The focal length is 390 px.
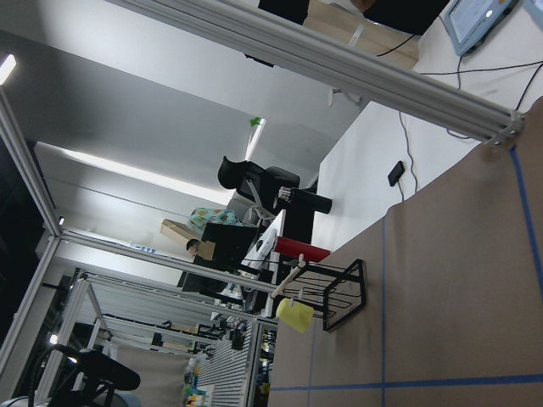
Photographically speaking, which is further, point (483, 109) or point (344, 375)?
point (344, 375)

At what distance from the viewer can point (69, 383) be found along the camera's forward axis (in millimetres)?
470

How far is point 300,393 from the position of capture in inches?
43.85

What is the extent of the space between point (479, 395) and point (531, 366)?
0.317 feet

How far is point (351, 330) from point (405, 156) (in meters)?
0.524

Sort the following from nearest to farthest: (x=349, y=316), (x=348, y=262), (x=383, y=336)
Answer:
1. (x=383, y=336)
2. (x=349, y=316)
3. (x=348, y=262)

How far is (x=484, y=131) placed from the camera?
0.643 meters

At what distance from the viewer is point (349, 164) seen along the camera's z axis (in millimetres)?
1522

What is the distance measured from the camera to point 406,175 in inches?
43.62

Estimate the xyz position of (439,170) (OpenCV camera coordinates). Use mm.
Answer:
(416, -78, 974)

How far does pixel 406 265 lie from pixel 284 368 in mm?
663

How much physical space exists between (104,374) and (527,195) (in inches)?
25.07

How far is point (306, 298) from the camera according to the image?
50.06 inches

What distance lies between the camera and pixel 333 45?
1.860 feet

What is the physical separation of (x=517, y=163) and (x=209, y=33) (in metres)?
0.507

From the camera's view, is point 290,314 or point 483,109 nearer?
point 483,109

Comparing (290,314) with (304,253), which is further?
(304,253)

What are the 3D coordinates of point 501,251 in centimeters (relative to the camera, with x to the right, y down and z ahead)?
(34.9, 7.5, 59.4)

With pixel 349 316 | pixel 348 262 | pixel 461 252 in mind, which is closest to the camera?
pixel 461 252

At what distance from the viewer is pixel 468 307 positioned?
0.624 meters

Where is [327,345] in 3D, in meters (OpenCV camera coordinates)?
(0.150, 0.383, 1.043)

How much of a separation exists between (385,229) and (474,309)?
1.105 feet

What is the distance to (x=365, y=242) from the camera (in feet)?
3.295
